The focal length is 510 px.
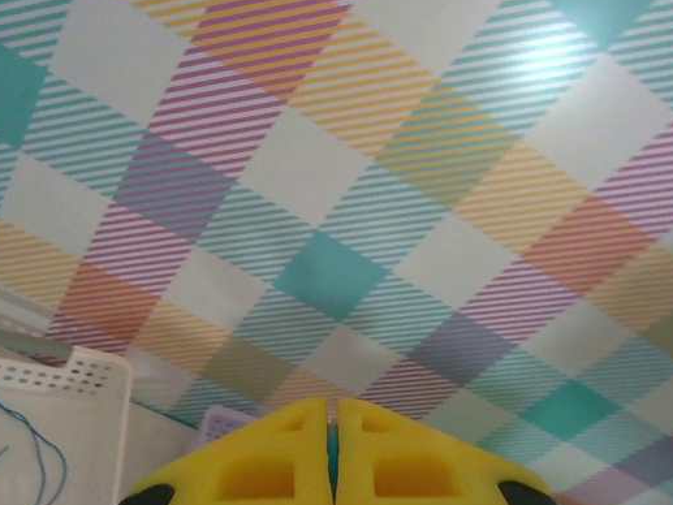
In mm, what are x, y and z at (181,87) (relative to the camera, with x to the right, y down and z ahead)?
(-126, -134, 408)

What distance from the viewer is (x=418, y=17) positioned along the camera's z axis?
1.212 feet

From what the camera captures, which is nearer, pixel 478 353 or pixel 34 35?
pixel 34 35

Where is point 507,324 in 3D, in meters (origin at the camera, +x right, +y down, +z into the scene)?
(0.180, 0.076, 0.546)

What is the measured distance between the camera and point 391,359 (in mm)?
586

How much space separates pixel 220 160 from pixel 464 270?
0.836ft

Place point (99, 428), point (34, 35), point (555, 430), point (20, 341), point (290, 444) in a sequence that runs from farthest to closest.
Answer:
1. point (555, 430)
2. point (99, 428)
3. point (20, 341)
4. point (34, 35)
5. point (290, 444)

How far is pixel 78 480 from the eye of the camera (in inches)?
20.95

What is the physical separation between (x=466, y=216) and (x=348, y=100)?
0.15 metres

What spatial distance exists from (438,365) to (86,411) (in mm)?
404

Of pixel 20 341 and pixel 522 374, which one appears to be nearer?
pixel 20 341

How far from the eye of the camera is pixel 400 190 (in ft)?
1.50

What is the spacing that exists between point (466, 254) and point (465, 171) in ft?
0.30

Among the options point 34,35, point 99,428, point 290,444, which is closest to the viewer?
point 290,444

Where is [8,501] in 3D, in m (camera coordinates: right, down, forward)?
(-0.312, 0.237, 0.486)

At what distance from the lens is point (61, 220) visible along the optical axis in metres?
0.49

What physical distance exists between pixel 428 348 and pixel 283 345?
0.16 metres

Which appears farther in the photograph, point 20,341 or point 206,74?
point 20,341

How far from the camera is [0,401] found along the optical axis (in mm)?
536

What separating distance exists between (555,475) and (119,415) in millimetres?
572

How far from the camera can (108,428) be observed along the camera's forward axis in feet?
1.77

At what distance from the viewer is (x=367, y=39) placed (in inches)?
14.97

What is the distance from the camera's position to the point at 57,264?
20.64 inches
